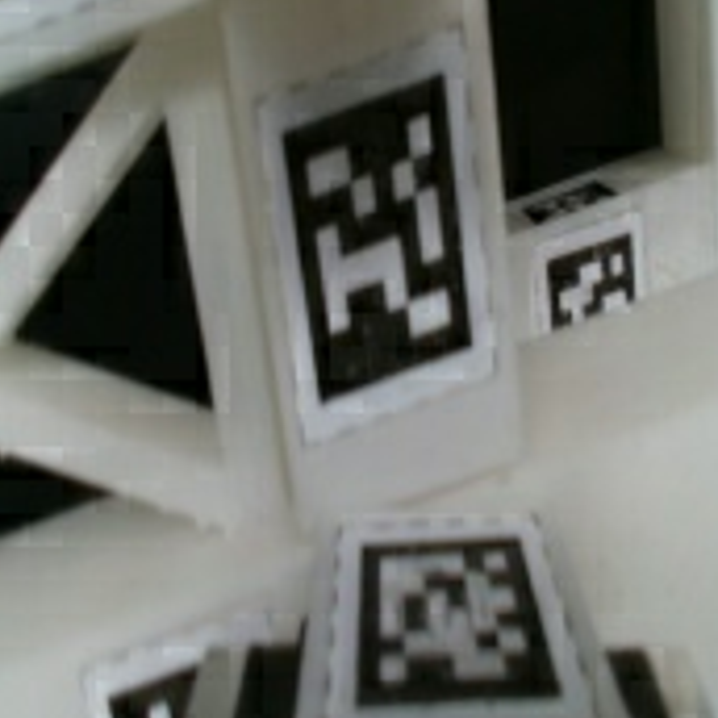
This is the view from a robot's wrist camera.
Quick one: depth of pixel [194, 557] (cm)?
approx. 10 cm
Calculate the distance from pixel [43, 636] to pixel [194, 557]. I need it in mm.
approx. 20 mm
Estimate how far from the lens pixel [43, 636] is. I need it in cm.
approx. 9 cm
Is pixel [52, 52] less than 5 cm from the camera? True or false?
false
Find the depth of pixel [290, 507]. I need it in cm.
approx. 10 cm
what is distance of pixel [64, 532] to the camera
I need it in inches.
approx. 5 in
